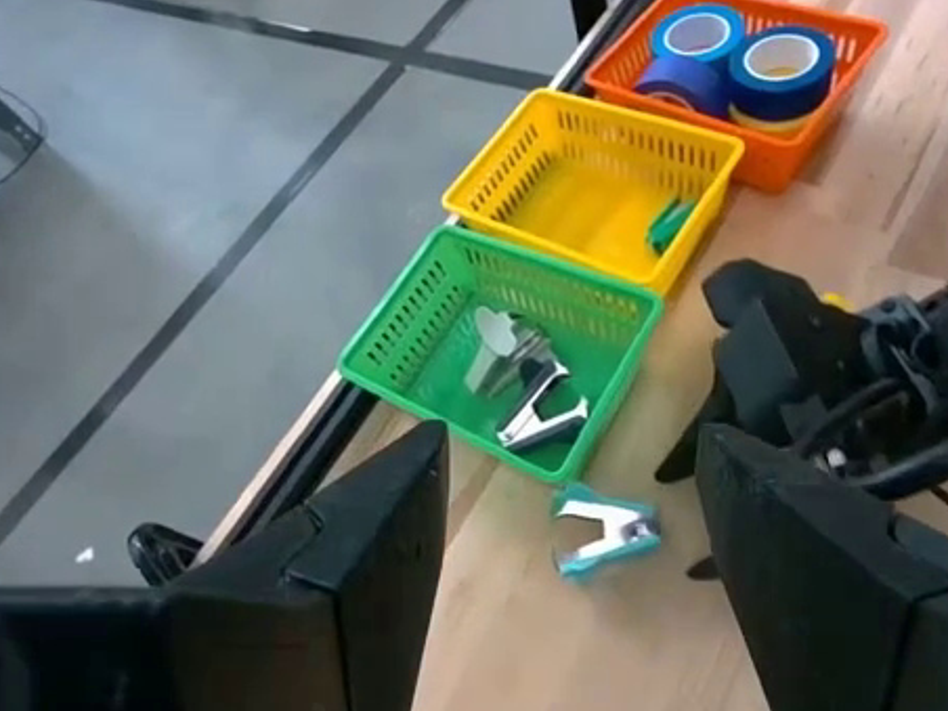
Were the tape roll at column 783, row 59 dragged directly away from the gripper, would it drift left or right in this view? Right.
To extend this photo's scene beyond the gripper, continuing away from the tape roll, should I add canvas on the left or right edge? Left.
